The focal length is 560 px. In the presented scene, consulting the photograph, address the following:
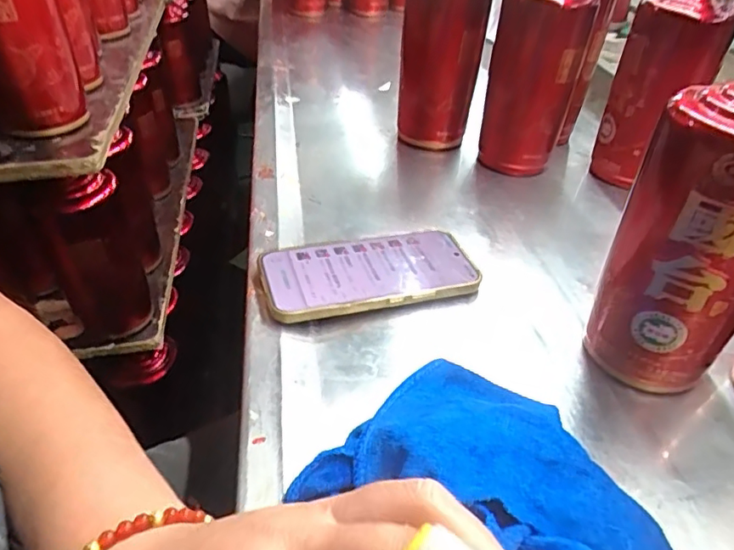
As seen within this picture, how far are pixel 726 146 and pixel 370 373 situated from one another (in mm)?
227

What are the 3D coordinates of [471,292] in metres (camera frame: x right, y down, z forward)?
(0.078, 0.013, 0.418)

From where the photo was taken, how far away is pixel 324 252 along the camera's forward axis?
427 millimetres

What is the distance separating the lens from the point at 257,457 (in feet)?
0.992

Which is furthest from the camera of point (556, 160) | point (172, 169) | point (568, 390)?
point (172, 169)

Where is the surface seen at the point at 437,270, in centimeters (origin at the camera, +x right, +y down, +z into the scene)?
(5.3, -0.4, 42.2)

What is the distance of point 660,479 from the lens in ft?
0.991

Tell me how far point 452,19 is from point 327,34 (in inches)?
16.95

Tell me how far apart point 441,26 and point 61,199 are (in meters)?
0.393

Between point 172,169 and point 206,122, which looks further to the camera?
point 206,122

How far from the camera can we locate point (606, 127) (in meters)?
0.548

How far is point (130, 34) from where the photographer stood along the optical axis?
68.5cm

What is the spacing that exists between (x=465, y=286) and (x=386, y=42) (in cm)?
60.9

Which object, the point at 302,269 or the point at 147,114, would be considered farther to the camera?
the point at 147,114

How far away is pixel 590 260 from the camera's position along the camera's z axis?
17.59 inches

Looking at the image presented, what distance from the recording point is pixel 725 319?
30.3 cm

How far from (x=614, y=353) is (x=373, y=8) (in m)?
0.764

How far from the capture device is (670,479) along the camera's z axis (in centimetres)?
30.3

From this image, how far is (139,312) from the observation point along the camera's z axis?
0.593 meters

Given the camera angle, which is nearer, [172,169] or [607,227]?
[607,227]

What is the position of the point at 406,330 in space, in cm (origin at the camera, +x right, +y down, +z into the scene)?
(2.8, 3.9, 39.1)

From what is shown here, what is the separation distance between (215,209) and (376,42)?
432 mm

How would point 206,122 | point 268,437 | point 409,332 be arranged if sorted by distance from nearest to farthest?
point 268,437
point 409,332
point 206,122
